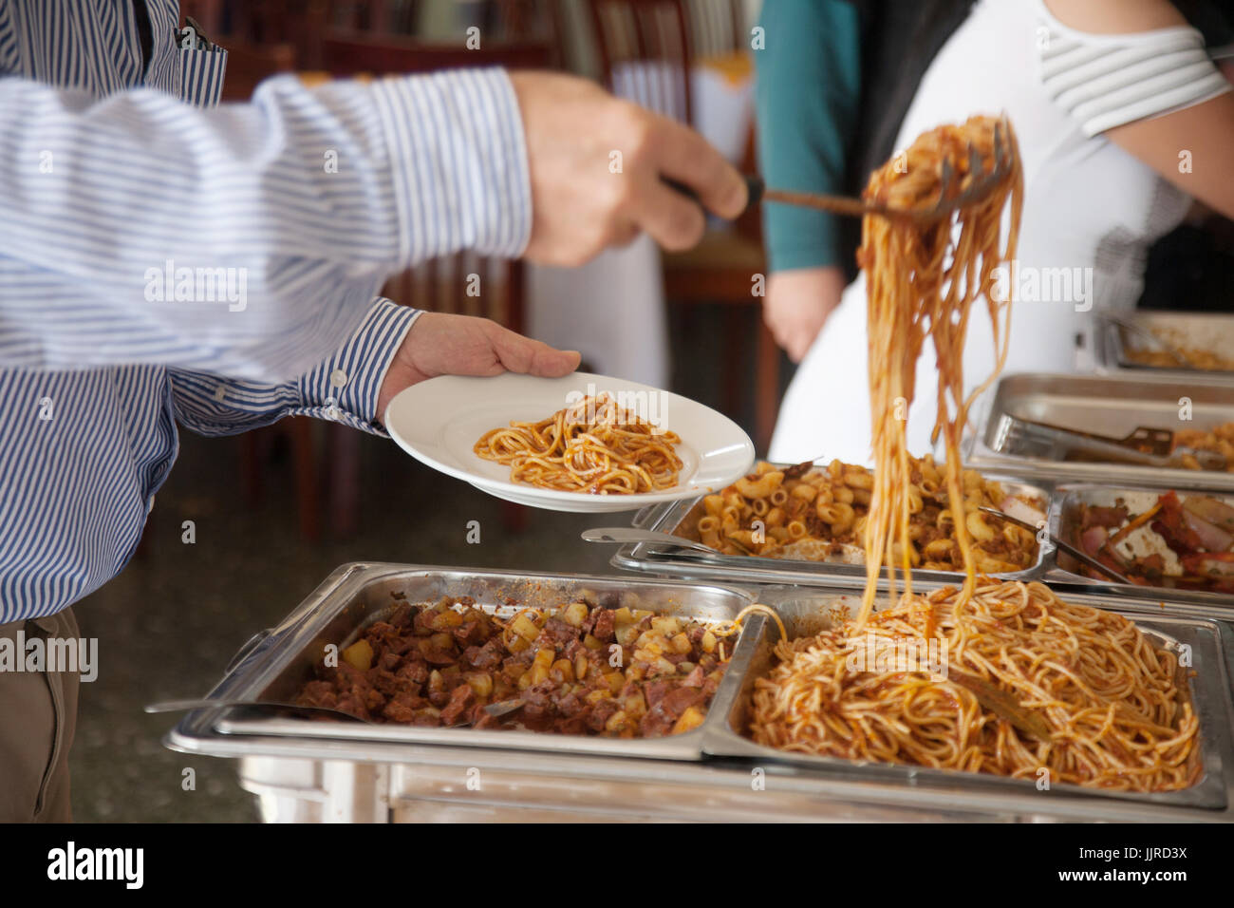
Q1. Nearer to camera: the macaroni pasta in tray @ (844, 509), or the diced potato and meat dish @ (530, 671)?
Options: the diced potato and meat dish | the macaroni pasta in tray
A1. the diced potato and meat dish

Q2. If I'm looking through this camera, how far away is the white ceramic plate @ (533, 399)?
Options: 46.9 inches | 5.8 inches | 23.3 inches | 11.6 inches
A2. 46.9 inches

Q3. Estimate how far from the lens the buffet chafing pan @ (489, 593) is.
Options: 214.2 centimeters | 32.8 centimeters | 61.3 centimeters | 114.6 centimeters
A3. 114.6 centimeters

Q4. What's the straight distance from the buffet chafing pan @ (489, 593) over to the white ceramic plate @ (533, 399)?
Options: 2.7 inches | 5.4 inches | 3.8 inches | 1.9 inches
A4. 5.4 inches

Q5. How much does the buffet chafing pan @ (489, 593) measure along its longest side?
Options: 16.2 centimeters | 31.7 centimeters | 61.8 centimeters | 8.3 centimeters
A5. 31.7 centimeters

